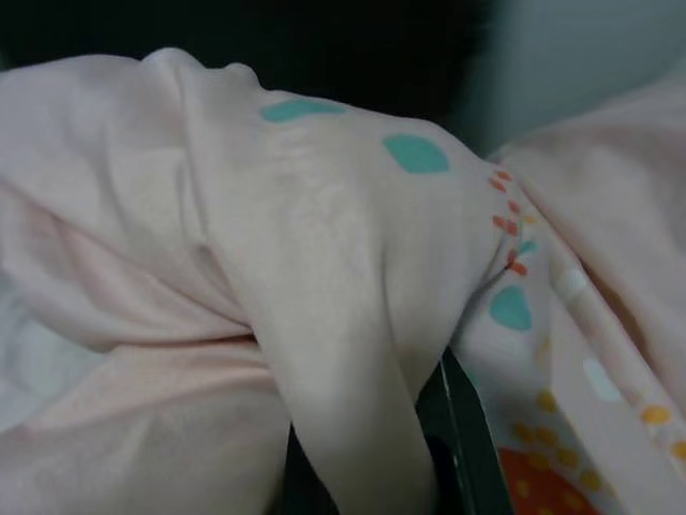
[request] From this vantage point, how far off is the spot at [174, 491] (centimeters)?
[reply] Around 8.1 cm.
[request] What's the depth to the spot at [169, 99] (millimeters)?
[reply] About 112 mm.
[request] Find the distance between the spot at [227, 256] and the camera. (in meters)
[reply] About 0.072 m.
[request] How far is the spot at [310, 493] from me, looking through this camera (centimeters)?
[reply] That's 6.1 cm.
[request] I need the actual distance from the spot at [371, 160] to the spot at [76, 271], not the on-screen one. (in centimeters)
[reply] Approximately 7.5 cm.
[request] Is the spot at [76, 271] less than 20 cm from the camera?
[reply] yes
